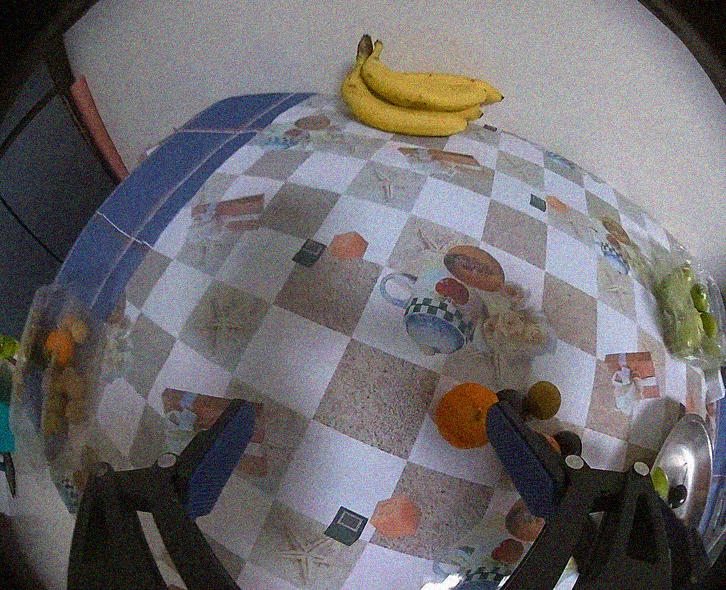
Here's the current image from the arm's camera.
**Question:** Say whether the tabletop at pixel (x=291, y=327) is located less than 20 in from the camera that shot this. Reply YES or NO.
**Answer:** YES

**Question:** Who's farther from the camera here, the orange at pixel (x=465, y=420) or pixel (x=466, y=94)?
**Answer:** Pixel (x=466, y=94)

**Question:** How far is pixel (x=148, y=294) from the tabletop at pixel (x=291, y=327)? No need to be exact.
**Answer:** 6 in

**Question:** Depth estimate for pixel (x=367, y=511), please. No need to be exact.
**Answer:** 6 in

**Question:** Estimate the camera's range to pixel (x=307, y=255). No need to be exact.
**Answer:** 9 in

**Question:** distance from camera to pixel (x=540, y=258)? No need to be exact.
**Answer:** 8 in

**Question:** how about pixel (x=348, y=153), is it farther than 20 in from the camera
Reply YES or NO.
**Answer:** NO

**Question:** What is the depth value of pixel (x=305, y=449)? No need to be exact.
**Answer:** 6 in

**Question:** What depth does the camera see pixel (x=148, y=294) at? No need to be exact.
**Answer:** 8 in

